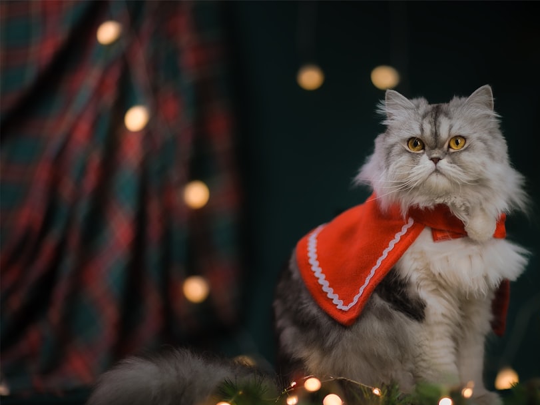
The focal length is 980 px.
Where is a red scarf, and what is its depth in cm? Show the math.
Position in the image: (373, 254)
Edges: (297, 262), (505, 236)
Size in pixels = √((505 − 297)² + (262 − 236)²) = 210 px
Actual size ≈ 22.8 cm
Depth = focal length × actual size ÷ size in pixels = 980 × 22.8 ÷ 210 = 106.4 cm
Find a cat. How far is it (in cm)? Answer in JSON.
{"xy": [375, 275], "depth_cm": 103.7}
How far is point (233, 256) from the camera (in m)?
1.324
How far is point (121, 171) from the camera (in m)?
1.307
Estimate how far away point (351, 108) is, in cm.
133.3
